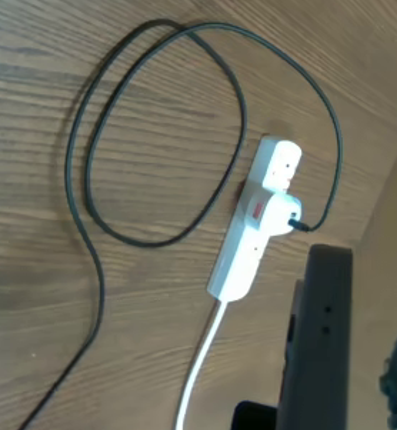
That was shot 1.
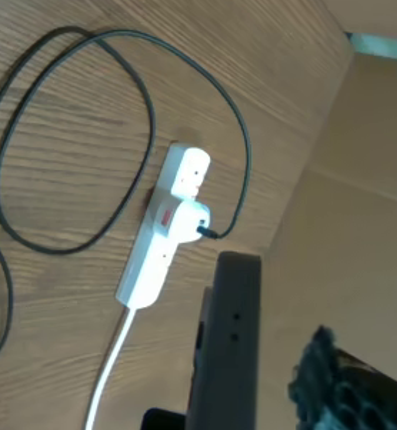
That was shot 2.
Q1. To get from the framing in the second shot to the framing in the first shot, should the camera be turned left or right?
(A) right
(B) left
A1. (B) left

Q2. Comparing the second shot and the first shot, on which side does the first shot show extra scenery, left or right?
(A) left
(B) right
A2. (A) left

